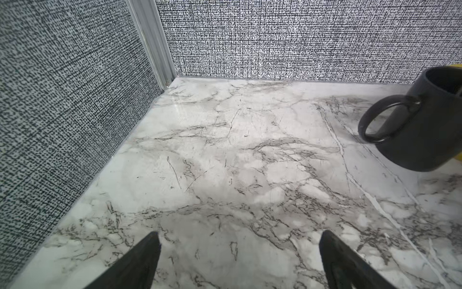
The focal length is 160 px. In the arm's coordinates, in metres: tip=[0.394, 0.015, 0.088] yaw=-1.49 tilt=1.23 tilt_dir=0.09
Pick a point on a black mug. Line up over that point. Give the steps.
Black mug: at (425, 125)
Spot straight below the gripper: (238, 266)
Error right in the image ≈ 0.210 m
Error up in the image ≈ 0.110 m
Image right, in the arm's axes = (cos(yaw), sin(yaw)) = (cos(-1.49), sin(-1.49)) = (0.081, -0.997)
Image up, in the arm's axes = (-sin(yaw), cos(yaw)) = (0.997, 0.081)
Move = error right × image right + error up × image up = 0.210 × (0.081, -0.997) + 0.110 × (0.997, 0.081) = (0.127, -0.200) m
New position = tip + move = (0.394, 0.015) + (0.127, -0.200) = (0.521, -0.185) m
Distance to move = √(0.127² + (-0.200)²) = 0.237 m
Lined up to begin with (within 0.02 m)? 0.237 ≥ 0.02, so no
